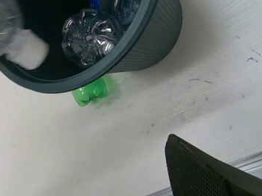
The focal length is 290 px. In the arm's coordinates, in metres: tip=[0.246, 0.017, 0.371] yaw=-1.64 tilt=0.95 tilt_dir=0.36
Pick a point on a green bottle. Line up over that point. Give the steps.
Green bottle: at (92, 92)
Where the gripper would land: (199, 106)
Offset right in the image ≈ -0.170 m
Offset up in the image ≈ 0.020 m
Image right, in the arm's axes = (cos(yaw), sin(yaw)) = (cos(-1.64), sin(-1.64)) = (-0.069, -0.998)
Image up, in the arm's axes = (-sin(yaw), cos(yaw)) = (0.998, -0.069)
Move = offset right × image right + offset up × image up = -0.170 × (-0.069, -0.998) + 0.020 × (0.998, -0.069) = (0.032, 0.168) m
Goal = tip + move = (0.246, 0.017) + (0.032, 0.168) = (0.278, 0.185) m
Distance to move = √(0.032² + 0.168²) = 0.171 m
Lined up before moving (within 0.02 m)? 0.171 ≥ 0.02, so no
